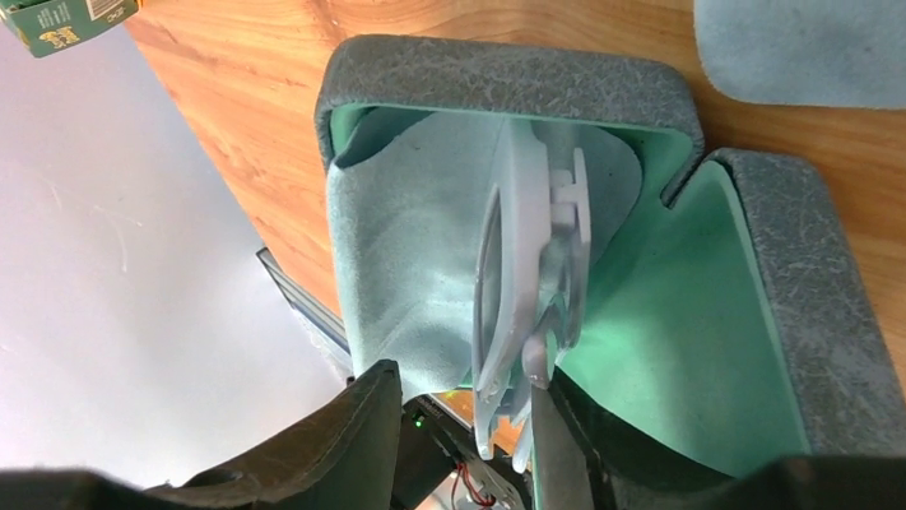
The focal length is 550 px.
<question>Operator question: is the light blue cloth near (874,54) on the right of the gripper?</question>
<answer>Yes</answer>
